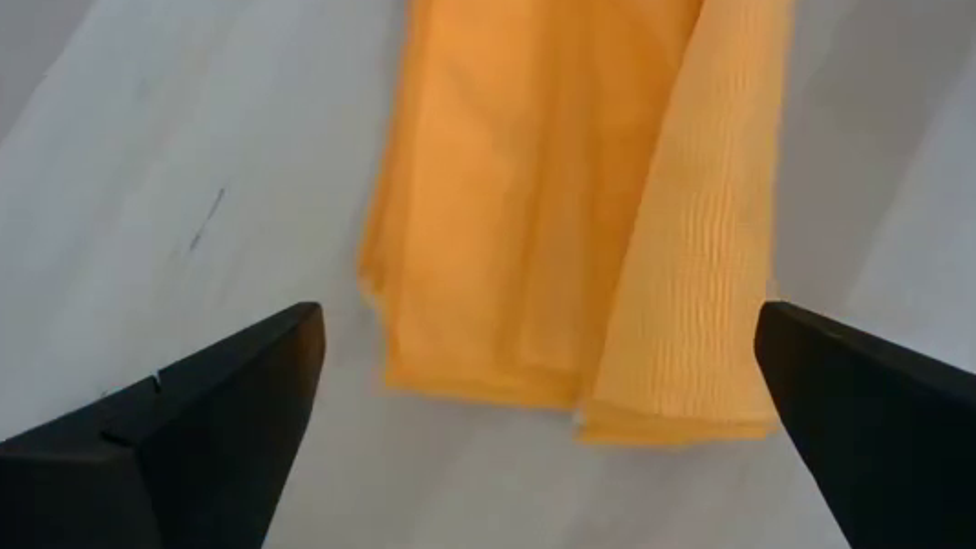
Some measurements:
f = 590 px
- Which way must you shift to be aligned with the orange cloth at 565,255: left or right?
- Right.
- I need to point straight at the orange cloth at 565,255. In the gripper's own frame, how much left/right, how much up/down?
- Right 0.020 meters, then down 0.023 meters.
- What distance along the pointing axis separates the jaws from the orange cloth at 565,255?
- 0.099 meters.
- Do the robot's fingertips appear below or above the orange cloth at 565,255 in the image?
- Below.
